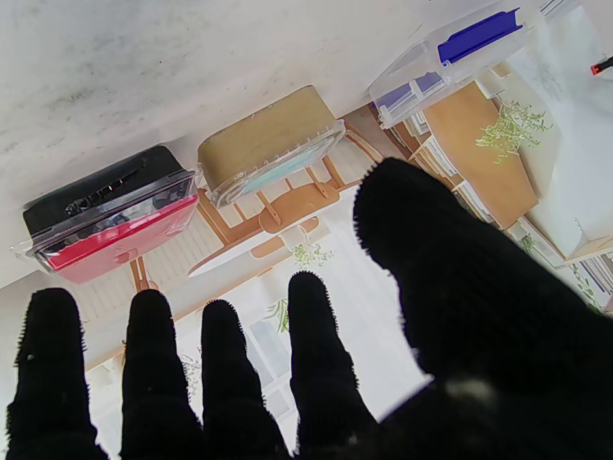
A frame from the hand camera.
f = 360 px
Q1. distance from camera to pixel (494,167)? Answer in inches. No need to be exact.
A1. 37 inches

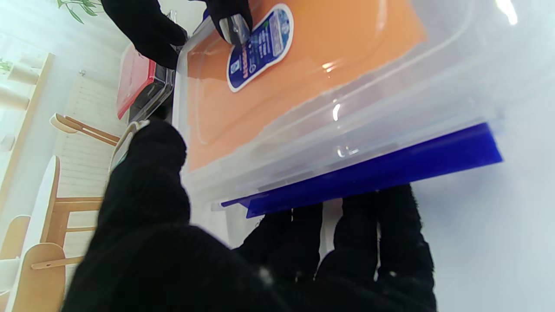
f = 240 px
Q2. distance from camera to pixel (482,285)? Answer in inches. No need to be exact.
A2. 4 inches

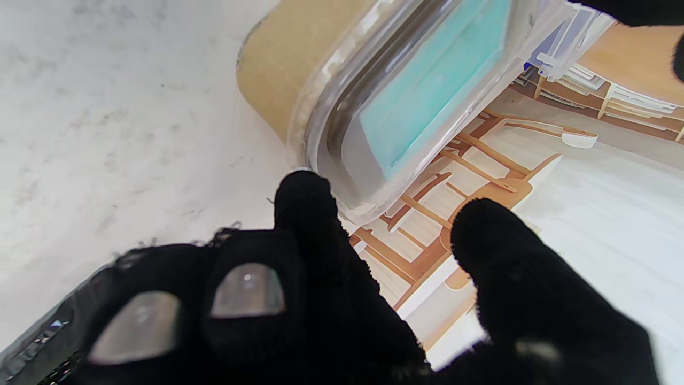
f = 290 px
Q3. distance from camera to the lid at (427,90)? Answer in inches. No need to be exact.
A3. 6 inches

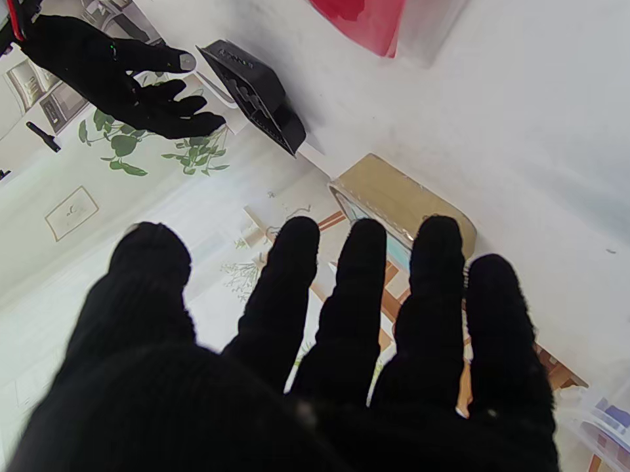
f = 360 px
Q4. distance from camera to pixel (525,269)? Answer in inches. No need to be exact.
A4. 12 inches

